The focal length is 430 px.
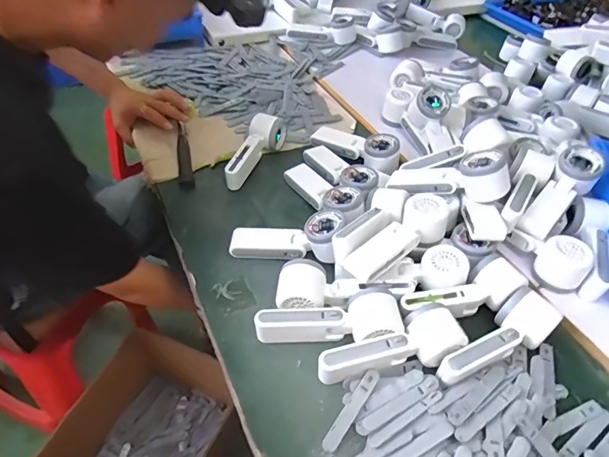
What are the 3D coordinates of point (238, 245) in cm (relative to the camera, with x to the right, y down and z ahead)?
(-9.2, 2.3, 60.2)

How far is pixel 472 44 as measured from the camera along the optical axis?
1439mm

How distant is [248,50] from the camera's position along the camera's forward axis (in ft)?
3.470

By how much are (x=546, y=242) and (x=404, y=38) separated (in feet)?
2.173

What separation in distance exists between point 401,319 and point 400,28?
0.813 metres

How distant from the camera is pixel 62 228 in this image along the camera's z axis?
2.226 ft

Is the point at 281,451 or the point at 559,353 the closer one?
the point at 281,451

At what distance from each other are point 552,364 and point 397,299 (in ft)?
0.632

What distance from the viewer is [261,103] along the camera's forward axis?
88.2cm

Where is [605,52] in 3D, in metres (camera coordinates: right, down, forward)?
(0.661, -0.386, 0.948)

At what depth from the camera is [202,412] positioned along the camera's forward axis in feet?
3.663

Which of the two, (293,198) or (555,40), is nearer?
(293,198)

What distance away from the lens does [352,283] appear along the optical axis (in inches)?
20.81

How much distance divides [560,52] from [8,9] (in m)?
1.079

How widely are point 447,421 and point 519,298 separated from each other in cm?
17.5

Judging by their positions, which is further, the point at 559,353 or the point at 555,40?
the point at 555,40

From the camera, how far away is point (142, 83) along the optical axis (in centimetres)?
92.9

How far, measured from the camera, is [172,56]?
40.30 inches

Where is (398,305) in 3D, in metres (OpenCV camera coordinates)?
(0.112, 0.091, 0.515)

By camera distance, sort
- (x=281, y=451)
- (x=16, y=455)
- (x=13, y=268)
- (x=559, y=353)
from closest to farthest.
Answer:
(x=281, y=451)
(x=559, y=353)
(x=13, y=268)
(x=16, y=455)

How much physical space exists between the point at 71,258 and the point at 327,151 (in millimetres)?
481

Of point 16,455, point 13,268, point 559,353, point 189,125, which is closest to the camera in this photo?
point 559,353

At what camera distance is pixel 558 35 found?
3.549ft
